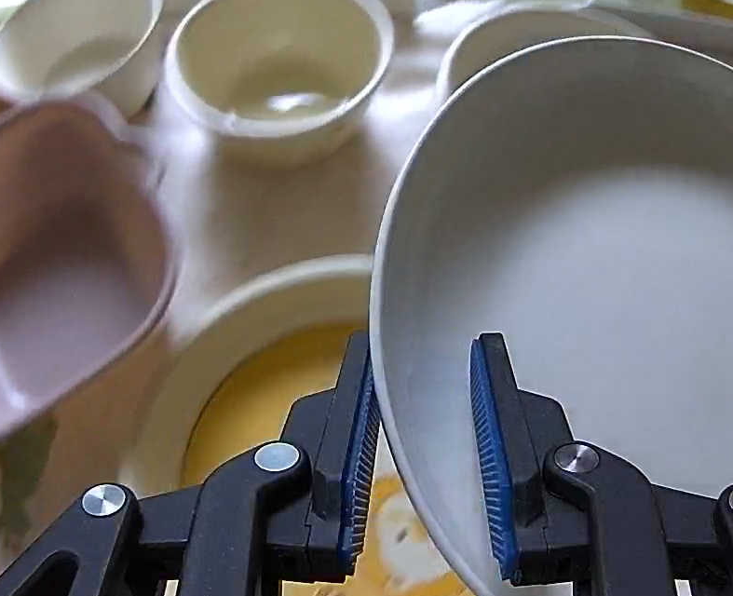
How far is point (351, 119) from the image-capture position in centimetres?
25.4

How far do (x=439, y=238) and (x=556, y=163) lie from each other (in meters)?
0.045

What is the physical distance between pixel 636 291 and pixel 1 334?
28.2 centimetres

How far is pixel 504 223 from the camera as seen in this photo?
142 millimetres

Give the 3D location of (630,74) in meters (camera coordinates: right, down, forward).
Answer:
(0.081, -0.067, 0.154)

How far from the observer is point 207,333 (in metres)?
0.229

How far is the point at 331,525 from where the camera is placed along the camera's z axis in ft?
0.251

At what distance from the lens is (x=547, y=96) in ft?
0.486

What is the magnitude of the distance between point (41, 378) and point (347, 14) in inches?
9.60

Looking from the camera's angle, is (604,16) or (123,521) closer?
(123,521)

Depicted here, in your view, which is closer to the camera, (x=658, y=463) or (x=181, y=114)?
(x=658, y=463)

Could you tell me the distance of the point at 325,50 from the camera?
0.970 feet

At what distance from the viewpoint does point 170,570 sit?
7.5 centimetres

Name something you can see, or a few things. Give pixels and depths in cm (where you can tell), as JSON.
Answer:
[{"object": "pink bowl", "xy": [26, 265], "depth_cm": 26.5}, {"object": "yellow plate", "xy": [278, 405]}]

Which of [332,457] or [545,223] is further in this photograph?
[545,223]

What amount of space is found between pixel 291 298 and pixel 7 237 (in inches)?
6.51

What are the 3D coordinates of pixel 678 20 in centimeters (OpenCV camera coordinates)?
(21.1, -18.3, 31.4)

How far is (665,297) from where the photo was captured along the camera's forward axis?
14.2 centimetres
